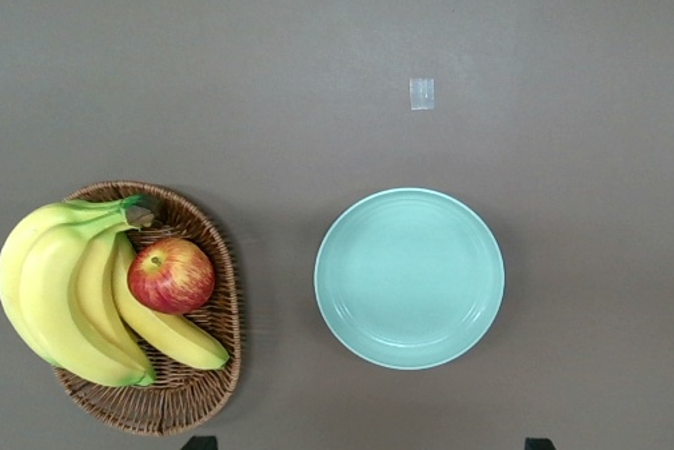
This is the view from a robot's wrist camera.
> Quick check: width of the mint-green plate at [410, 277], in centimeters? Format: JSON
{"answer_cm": 19.9}
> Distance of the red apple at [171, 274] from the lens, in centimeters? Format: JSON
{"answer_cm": 48.4}
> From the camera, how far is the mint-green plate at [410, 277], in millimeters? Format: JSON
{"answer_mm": 561}
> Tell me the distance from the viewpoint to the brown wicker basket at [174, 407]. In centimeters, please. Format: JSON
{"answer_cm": 57.9}
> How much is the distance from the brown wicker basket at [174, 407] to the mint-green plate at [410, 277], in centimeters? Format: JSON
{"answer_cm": 30.5}
